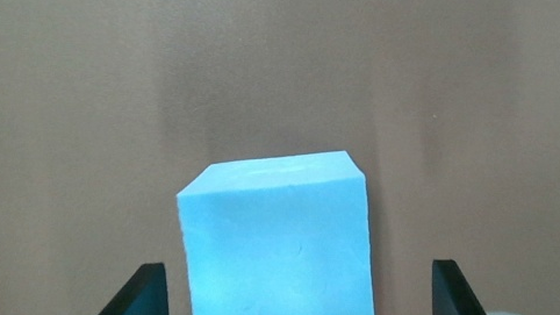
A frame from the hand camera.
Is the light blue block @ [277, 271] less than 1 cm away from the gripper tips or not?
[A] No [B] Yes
[A] No
